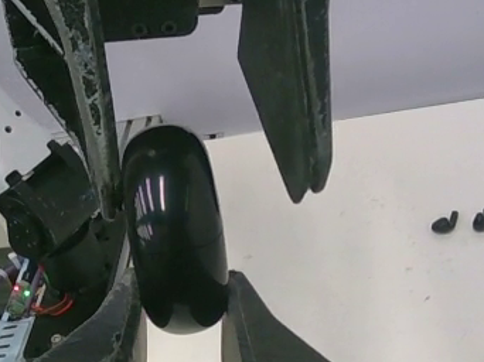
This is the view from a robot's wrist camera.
How much more forward travel do the fingers need to be level with the small black earbud at [443, 225]? 228 millimeters
In this picture, the small black earbud at [443, 225] is left of the gripper or right? right
